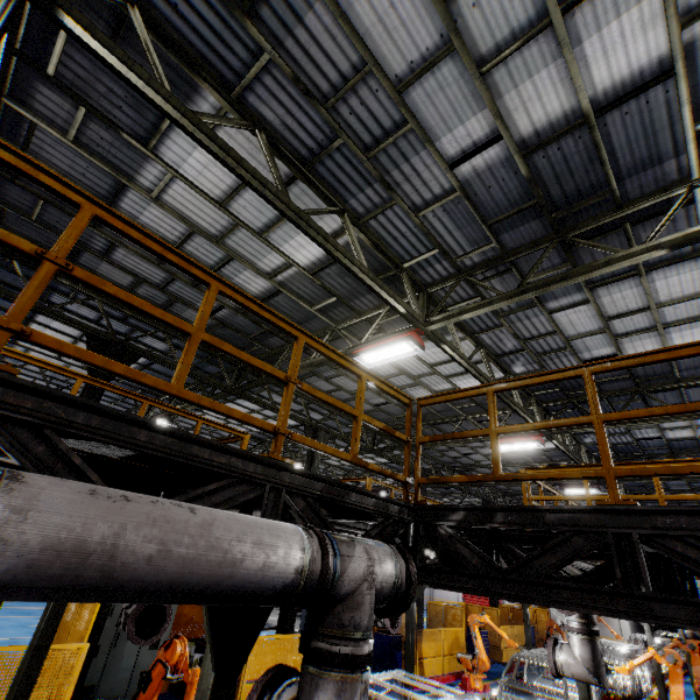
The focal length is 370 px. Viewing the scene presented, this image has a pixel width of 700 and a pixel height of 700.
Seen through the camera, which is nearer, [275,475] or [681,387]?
[275,475]

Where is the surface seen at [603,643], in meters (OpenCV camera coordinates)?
(10.39, 12.01, 15.34)

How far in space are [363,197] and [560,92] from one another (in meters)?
3.16

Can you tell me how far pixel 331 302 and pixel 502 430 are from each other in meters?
6.22

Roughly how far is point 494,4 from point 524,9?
0.35 m

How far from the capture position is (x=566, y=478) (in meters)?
3.47

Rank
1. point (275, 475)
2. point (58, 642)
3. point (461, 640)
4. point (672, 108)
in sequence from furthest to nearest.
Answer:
point (461, 640) > point (58, 642) > point (672, 108) > point (275, 475)

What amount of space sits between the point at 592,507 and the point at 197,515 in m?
3.20

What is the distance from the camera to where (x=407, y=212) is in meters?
6.74

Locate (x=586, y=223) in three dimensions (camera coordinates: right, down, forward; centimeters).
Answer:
(414, -223, 650)

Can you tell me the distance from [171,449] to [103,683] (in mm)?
10210

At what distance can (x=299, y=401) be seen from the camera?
15.9 metres

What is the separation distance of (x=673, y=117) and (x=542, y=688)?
1252cm

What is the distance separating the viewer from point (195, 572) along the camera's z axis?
1947 millimetres

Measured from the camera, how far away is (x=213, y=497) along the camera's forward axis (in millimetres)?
2700

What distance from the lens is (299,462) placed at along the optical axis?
66.4 feet

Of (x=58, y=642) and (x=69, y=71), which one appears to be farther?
(x=58, y=642)

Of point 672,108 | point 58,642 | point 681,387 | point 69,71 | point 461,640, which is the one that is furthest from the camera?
point 461,640

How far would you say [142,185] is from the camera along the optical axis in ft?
23.0

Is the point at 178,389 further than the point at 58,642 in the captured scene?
No

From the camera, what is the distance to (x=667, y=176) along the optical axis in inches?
224

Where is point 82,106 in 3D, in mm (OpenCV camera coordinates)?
(-4135, -3761, 5730)

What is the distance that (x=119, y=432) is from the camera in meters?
2.36
